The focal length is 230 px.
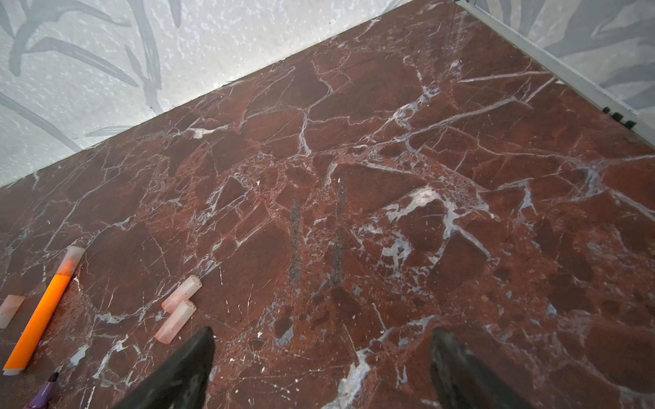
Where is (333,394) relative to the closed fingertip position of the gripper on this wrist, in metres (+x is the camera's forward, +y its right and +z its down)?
(0.075, 0.012, 0.079)

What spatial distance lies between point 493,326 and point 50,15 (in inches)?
25.36

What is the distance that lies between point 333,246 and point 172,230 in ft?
0.689

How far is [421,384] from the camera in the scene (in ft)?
0.518

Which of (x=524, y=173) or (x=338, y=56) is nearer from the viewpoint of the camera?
(x=524, y=173)

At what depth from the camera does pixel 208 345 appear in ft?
0.289

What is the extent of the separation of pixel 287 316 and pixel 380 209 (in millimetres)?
126

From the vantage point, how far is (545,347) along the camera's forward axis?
0.490ft

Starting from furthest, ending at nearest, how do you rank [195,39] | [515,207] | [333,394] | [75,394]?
1. [195,39]
2. [75,394]
3. [515,207]
4. [333,394]

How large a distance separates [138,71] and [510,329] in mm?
606

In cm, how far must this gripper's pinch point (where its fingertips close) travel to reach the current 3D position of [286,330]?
11.8

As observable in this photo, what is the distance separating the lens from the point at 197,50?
407 mm

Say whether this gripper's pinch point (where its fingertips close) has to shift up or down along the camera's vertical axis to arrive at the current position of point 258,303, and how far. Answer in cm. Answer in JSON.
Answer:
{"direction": "down", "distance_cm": 3.5}

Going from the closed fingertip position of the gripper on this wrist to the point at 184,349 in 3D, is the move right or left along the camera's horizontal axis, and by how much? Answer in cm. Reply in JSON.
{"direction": "left", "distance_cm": 4.5}

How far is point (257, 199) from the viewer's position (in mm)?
275

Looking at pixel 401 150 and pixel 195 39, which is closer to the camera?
pixel 401 150

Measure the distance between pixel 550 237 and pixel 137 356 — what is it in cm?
37.6

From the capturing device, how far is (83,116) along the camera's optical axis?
0.450m

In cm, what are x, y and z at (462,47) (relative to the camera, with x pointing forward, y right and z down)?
(29.7, 18.5, -19.2)

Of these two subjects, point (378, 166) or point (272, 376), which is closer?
point (272, 376)

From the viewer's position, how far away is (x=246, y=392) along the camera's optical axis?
0.606ft

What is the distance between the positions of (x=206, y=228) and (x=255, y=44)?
0.333 metres

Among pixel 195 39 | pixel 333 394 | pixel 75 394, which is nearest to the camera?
pixel 333 394

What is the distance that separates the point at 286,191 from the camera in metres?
0.268

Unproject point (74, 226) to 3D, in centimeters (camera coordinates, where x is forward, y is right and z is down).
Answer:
(35.0, -37.2, 2.9)

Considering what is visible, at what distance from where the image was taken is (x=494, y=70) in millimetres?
266

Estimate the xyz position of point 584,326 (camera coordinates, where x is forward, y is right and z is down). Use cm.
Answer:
(14.9, 17.3, 7.3)
